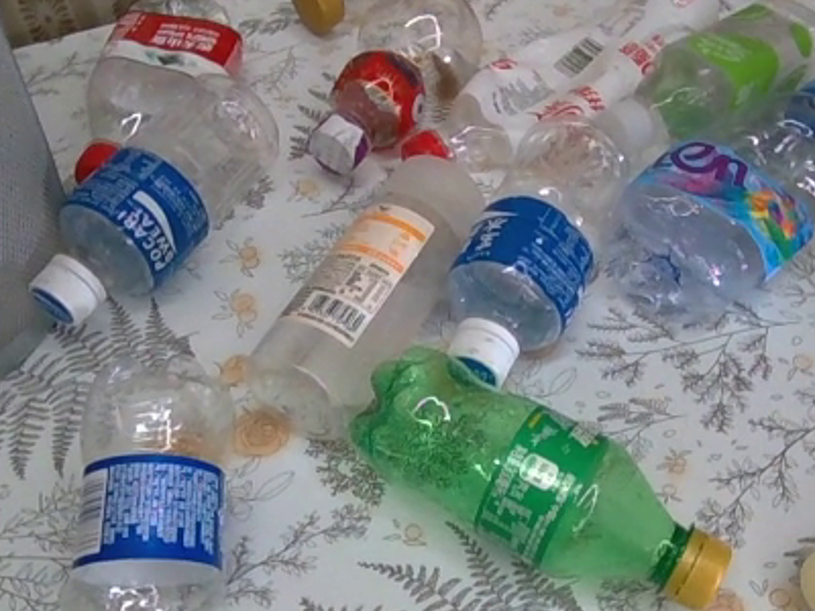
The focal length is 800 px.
Suppose a camera move to centre the blue-capped bottle at column 145, row 587 is too small. Which side of centre will the blue-capped bottle at column 145, row 587 still be on, right or left?
(1) right
(2) left
-> 2
A tray lid slides in from the camera's right side. Which is hidden last: the blue-capped bottle at column 145, row 587 or the green bottle at column 542, row 485?
(1) the blue-capped bottle
(2) the green bottle
-> 1
